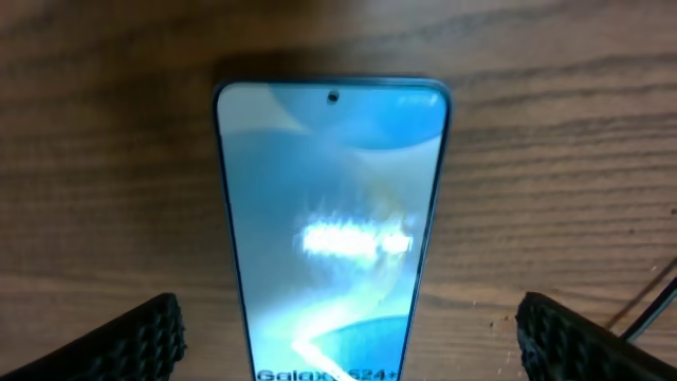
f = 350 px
Robot, how far forward along the tool axis is the phone near column 332, row 142 from your fingertips?
Options: 1.4 inches | 1.0 inches
1.4 inches
To aim straight at the phone near column 332, row 142, how far up or down in the gripper's frame should the gripper travel?
Options: down 1.5 inches | up 1.5 inches
up 1.5 inches
